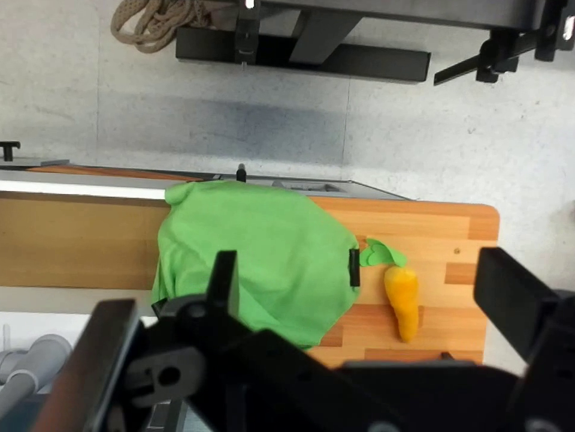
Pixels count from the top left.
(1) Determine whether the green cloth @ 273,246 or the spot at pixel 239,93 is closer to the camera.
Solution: The green cloth @ 273,246
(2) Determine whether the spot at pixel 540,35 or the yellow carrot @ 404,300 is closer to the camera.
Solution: The spot at pixel 540,35
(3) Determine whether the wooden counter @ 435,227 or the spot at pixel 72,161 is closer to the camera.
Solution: The wooden counter @ 435,227
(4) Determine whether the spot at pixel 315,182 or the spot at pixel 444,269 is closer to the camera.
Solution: The spot at pixel 444,269
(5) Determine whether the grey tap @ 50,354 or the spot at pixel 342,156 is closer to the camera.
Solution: The grey tap @ 50,354
